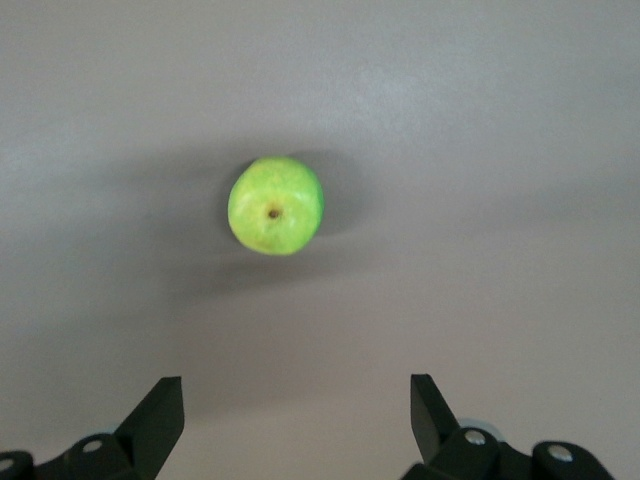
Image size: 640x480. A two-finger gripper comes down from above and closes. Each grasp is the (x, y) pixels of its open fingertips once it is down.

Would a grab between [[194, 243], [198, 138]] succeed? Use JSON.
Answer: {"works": false, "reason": "misses"}

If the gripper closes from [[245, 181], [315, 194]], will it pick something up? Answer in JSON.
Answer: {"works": false, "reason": "too_narrow"}

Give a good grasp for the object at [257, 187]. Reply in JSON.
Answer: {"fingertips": [[226, 182], [326, 224]]}

